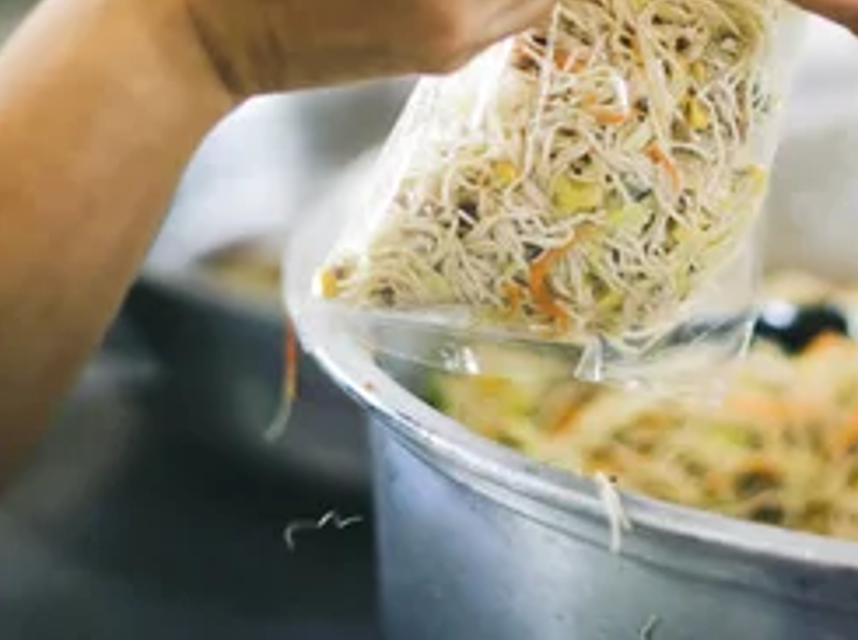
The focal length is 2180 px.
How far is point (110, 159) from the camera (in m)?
0.62
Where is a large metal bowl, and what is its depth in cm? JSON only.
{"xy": [246, 323], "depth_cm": 92.3}
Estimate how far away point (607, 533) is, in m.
0.66
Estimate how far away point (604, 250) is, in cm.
70.5
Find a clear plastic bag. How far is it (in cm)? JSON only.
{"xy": [590, 138], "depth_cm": 69.4}
